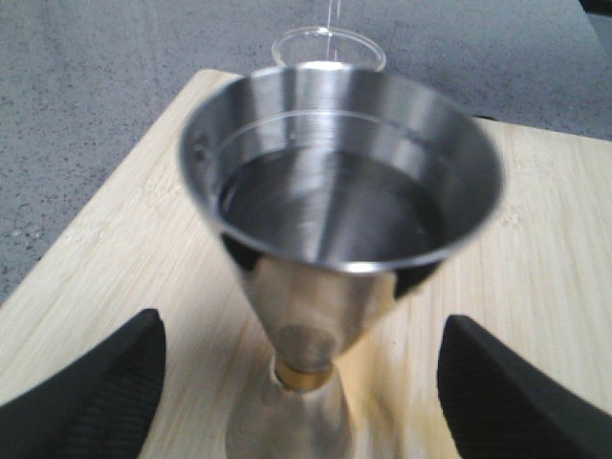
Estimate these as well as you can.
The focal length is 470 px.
> For this image, determine the depth of the surface at column 582, row 275. Give it in cm. Round it. Just the number.
20
> Tell me the distance from the viewpoint to the surface at column 207, row 229. Give it in cm. Round it. Just the number.
21
> How far is the surface at column 44, row 144 from where the picture was taken, in cm? Round it. Just the number.
27
> Figure out whether the surface at column 113, row 21 or the surface at column 519, row 224 is nearer the camera.
surface at column 519, row 224
> depth from camera for the surface at column 579, row 38
Give it in cm. Round it. Just the number.
43
> What distance is there between the surface at column 582, row 275 and the surface at column 572, row 320, in cm? Round it. Just the number.
3
> What's the distance to the surface at column 572, row 320 from the camera position, in cm? Round it. Just the number.
19
